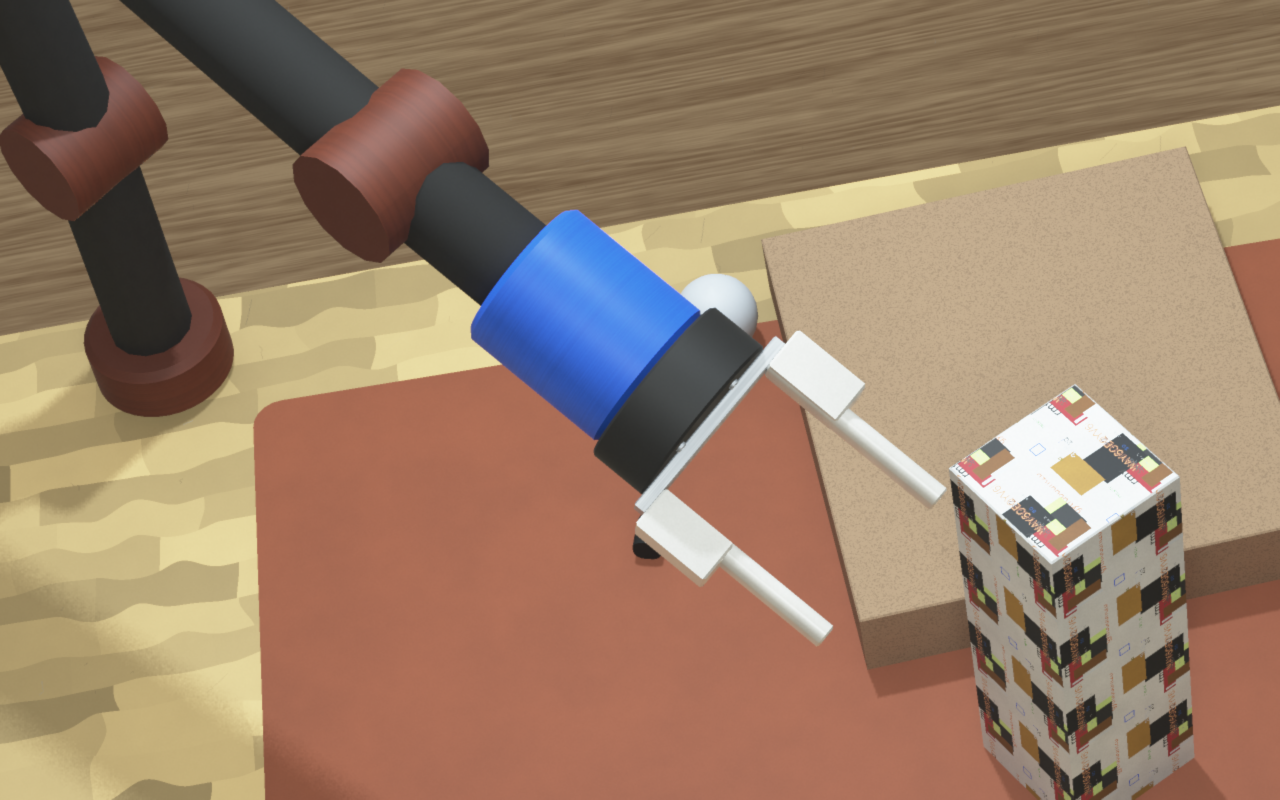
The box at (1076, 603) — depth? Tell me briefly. It's about 1.62 m away.
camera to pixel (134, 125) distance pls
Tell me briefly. 1.87 m.
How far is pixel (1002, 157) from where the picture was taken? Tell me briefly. 2.03 m.
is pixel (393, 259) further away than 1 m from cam Yes
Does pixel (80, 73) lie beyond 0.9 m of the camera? Yes
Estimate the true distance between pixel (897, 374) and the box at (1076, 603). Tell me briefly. Straight line: 0.29 m.
